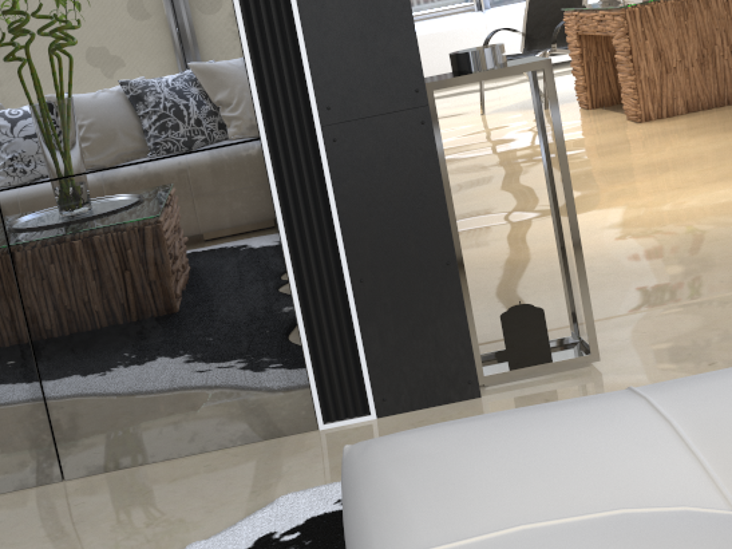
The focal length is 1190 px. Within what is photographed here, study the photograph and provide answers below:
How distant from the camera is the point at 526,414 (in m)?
1.77

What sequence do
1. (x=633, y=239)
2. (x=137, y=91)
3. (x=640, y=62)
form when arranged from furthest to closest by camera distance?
(x=640, y=62)
(x=633, y=239)
(x=137, y=91)

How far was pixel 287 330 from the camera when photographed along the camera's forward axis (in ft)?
10.5

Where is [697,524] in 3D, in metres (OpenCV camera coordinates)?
(0.38, 0.28, 1.40)

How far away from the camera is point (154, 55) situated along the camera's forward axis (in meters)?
3.02

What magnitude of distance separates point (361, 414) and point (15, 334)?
0.96 meters

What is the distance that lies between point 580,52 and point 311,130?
5948 millimetres

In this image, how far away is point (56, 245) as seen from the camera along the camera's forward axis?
3098 mm

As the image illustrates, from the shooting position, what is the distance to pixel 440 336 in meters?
3.25

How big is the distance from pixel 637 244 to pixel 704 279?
2.09 feet

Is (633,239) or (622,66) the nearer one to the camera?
(633,239)

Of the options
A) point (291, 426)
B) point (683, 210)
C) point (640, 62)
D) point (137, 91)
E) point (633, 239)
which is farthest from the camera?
point (640, 62)

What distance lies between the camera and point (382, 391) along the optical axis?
3269 mm

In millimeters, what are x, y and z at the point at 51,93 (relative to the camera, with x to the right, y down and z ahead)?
(-815, -469, 3013)

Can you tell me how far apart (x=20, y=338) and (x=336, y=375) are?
854mm

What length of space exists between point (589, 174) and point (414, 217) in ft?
10.7

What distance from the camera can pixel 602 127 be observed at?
778cm

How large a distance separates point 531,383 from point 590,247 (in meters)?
1.51

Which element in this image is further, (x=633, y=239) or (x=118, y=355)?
(x=633, y=239)

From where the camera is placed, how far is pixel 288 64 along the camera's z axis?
3070 millimetres

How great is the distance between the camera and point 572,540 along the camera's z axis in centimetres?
139

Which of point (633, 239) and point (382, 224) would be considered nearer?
point (382, 224)

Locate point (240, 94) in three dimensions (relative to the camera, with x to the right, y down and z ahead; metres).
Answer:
(-0.33, -0.47, 3.06)
